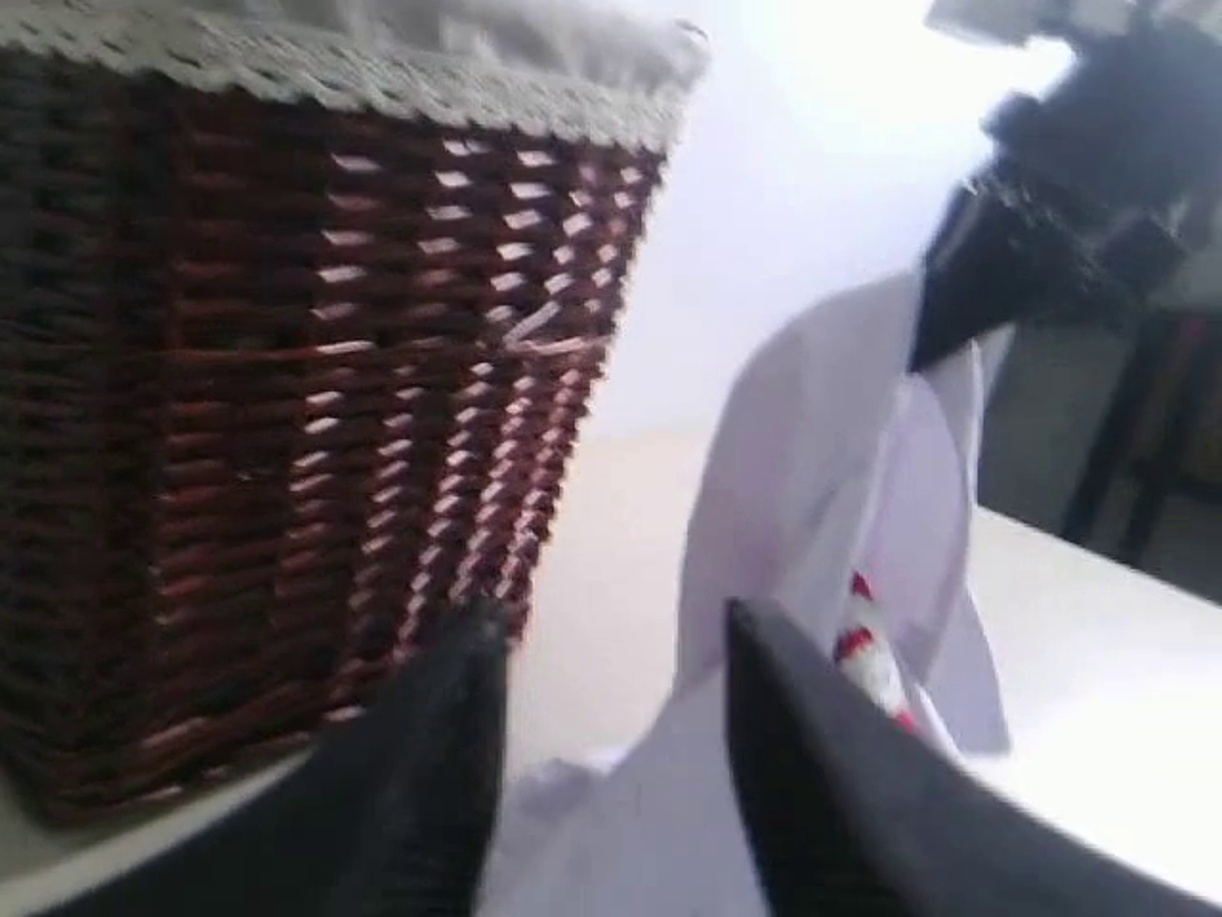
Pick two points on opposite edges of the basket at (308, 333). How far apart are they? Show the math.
True size ≈ 28.6 cm
Edge pixels: (227, 772), (332, 107)
Size in pixels = √((332 - 227)² + (772 - 107)²) = 673 px
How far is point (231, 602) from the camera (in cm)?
38.6
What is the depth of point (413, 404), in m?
0.412
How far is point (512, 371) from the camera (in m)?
0.456
